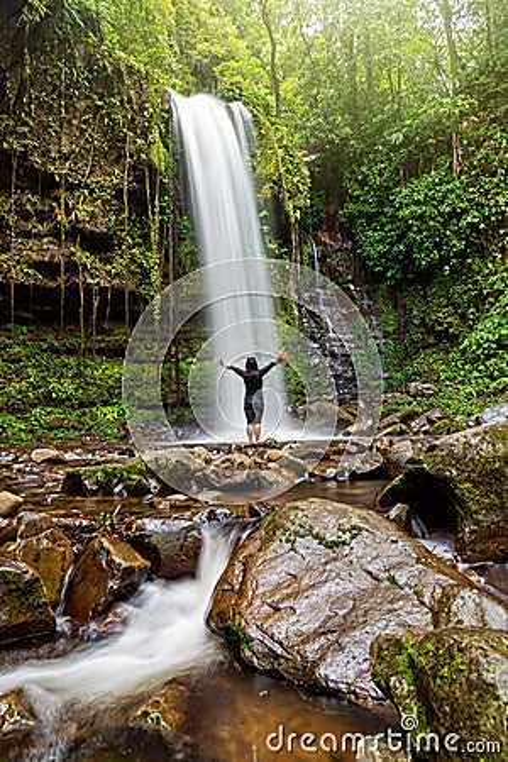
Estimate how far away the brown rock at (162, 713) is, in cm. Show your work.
Edge pixels: (179, 681), (162, 736)
True size ≈ 26.2 cm
Apparent size = √((179 - 162)² + (736 - 681)²) = 58 px
Focal length ≈ 470 px
Distance from the camera = focal length × true size / apparent size = 470 × 26.2 / 58 = 212.3 cm
